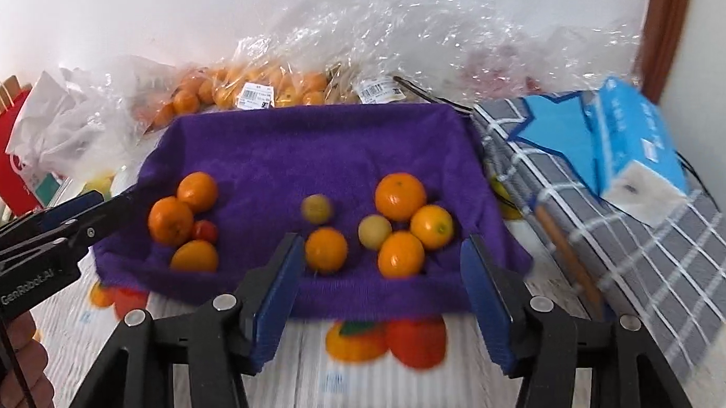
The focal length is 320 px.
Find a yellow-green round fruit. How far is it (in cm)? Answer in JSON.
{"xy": [375, 228], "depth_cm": 23.9}
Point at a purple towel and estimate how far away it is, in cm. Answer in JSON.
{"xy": [268, 160], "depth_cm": 32.7}
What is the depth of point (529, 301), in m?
0.076
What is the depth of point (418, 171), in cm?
30.9
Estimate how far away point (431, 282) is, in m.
0.192
